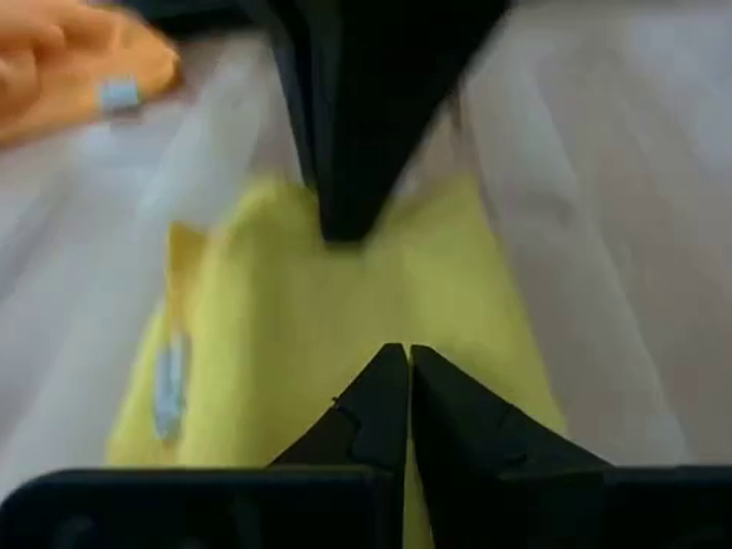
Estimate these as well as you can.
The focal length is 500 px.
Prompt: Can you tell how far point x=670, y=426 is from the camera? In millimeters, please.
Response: 114 millimeters

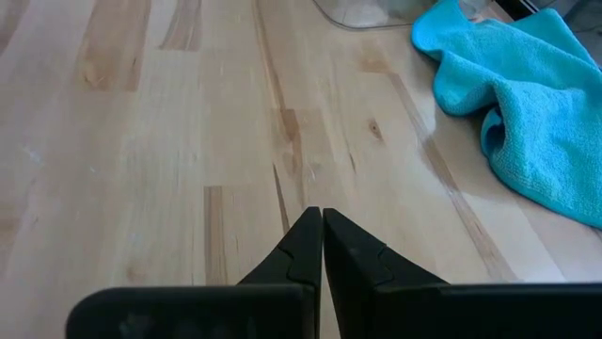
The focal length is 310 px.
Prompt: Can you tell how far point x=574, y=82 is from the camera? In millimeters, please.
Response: 296 millimeters

